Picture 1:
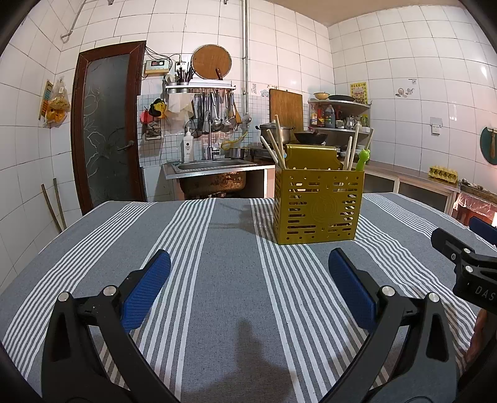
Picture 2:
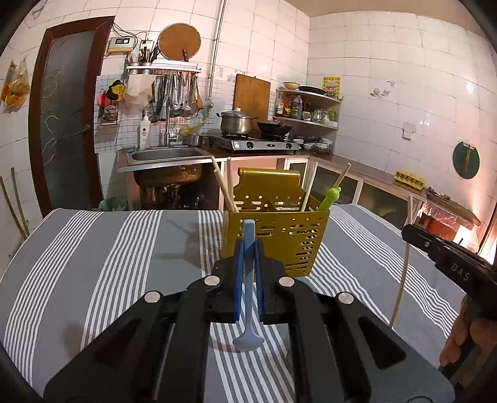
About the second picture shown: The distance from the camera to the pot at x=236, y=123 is 132.6 cm.
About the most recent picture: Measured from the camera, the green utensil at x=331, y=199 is 25.4 cm away.
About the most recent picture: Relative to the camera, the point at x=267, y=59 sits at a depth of 166.0 cm.
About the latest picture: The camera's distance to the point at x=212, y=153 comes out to 122.6 cm.
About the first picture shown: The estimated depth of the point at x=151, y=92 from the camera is 123.9 cm.
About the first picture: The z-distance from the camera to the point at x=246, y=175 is 139.2 cm.
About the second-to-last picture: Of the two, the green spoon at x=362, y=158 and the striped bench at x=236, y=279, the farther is the green spoon.
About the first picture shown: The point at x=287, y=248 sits 30.8 cm from the camera.
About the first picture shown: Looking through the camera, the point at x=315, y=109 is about 196.3 cm away.
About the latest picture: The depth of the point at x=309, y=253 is 29.4 cm.
